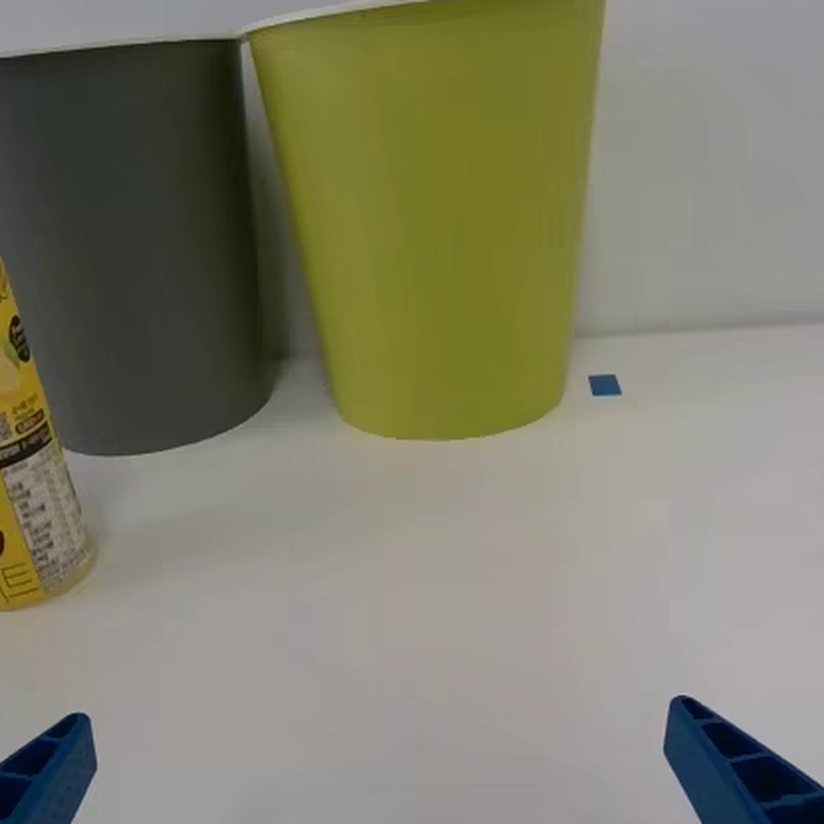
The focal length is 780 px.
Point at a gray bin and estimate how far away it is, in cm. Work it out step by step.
Position in the image: (117, 246)
Edges: (70, 51), (120, 454)
Size in the image = sqrt((120 - 70)^2 + (454 - 51)^2) = 406 px
Real size: about 22.7 cm
Distance from the camera = focal length * real size / size in the image = 780 * 22.7 / 406 = 43.6 cm
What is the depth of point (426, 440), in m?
0.476
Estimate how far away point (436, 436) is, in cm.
47.4
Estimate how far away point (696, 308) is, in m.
0.603
